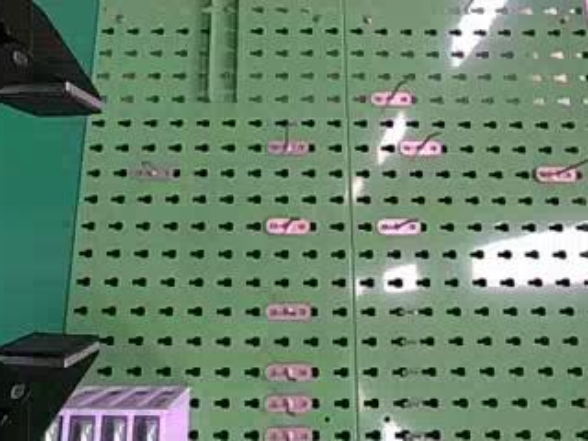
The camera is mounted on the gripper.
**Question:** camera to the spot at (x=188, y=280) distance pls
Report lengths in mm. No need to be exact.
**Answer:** 687 millimeters

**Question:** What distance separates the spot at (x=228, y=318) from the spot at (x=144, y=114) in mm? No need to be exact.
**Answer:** 416 millimeters

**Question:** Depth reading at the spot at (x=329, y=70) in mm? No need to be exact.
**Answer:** 781 millimeters

